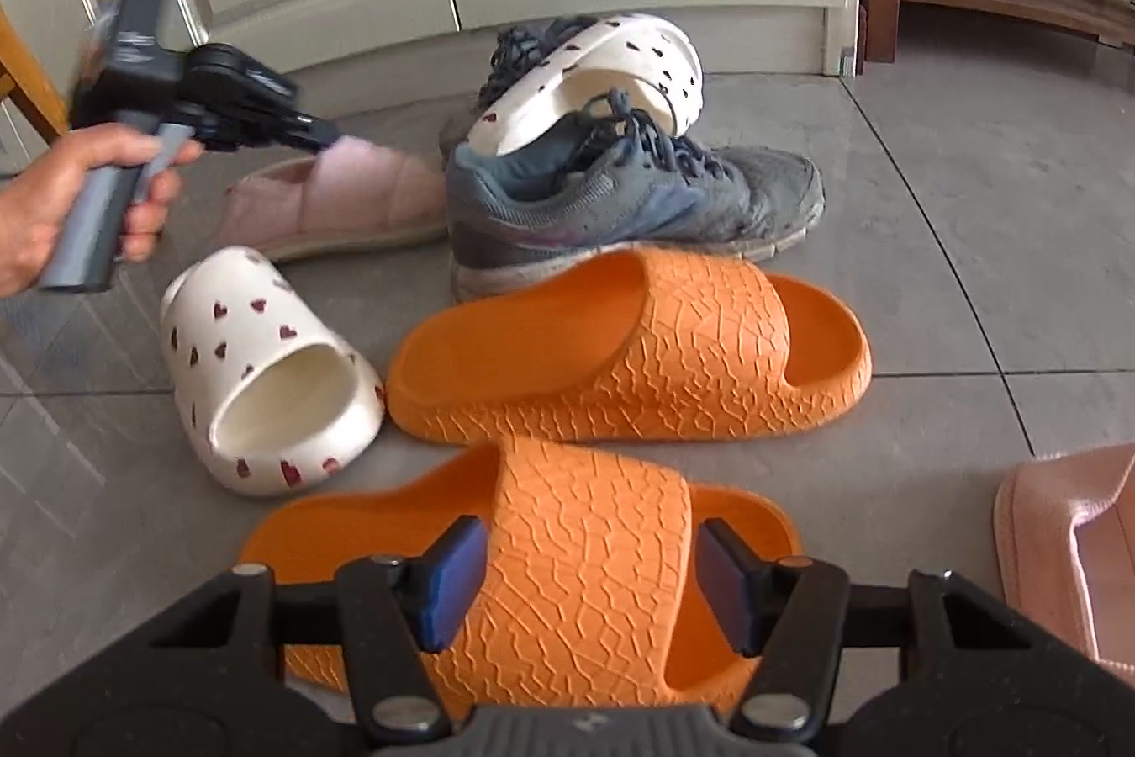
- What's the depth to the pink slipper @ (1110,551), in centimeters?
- 20.6 centimeters
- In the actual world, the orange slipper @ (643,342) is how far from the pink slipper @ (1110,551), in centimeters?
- 23.9 centimeters
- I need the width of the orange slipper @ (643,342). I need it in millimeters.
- 90 millimeters
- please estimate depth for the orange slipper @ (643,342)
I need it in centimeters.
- 26.8 centimeters
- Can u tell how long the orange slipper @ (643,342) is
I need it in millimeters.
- 249 millimeters
